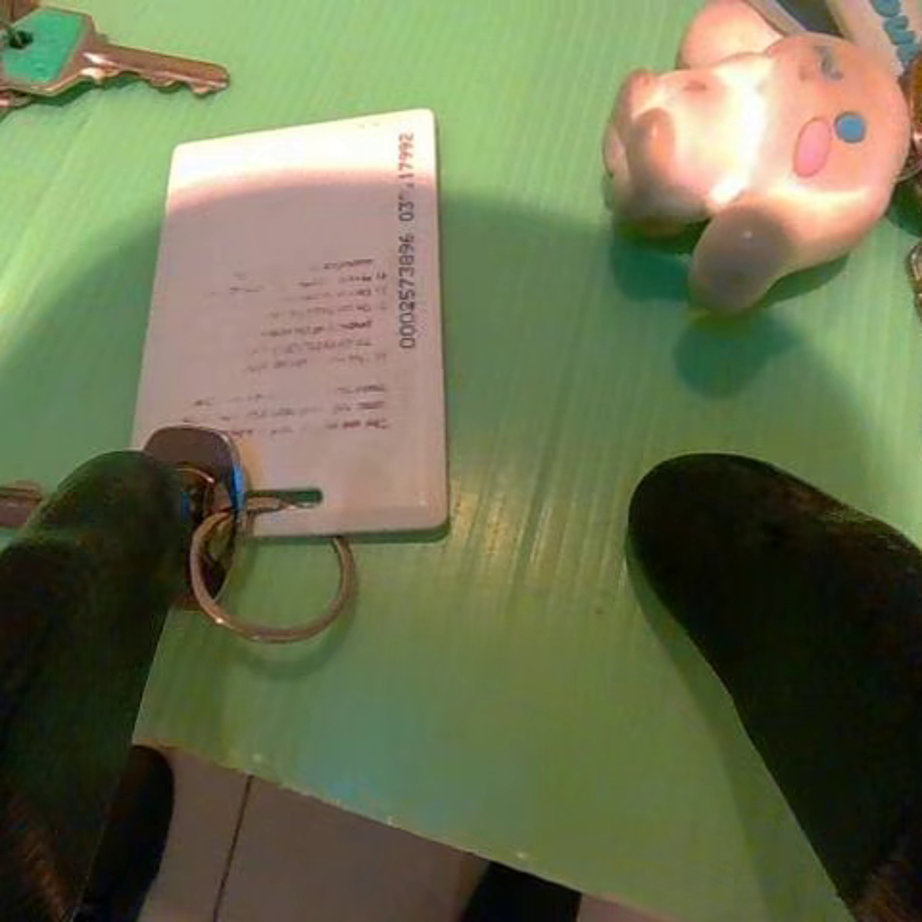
Grasp planning: width of the white key card?
A) 0.012 m
B) 0.006 m
C) 0.048 m
D) 0.024 m
C
How distant is the white key card from the white plush charm?
A) 0.037 m
B) 0.065 m
B
